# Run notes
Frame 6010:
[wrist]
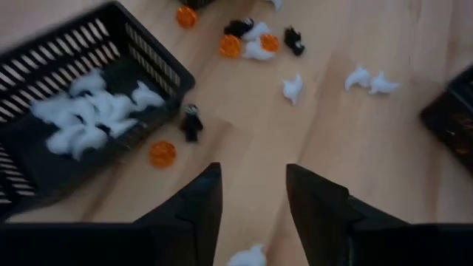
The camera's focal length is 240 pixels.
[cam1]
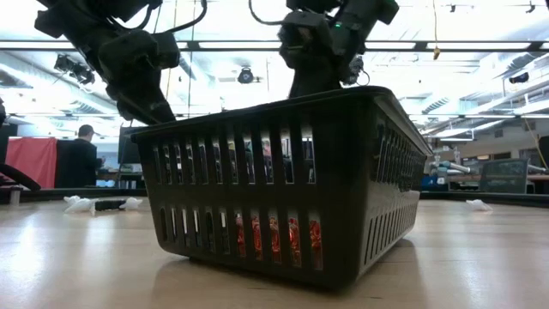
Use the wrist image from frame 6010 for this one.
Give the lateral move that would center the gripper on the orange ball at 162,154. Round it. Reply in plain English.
I'd say 8 centimeters left.
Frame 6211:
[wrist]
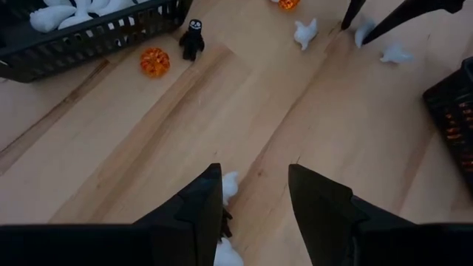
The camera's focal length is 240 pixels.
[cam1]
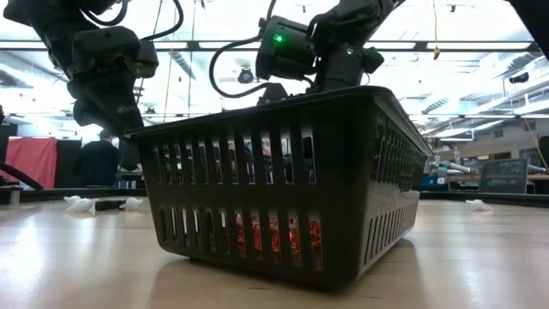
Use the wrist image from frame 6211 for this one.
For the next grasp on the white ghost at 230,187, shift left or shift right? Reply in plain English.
Left, I think.
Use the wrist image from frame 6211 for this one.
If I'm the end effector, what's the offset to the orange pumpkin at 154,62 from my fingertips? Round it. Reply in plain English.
Shift 8 centimeters left, 4 centimeters up and 10 centimeters forward.
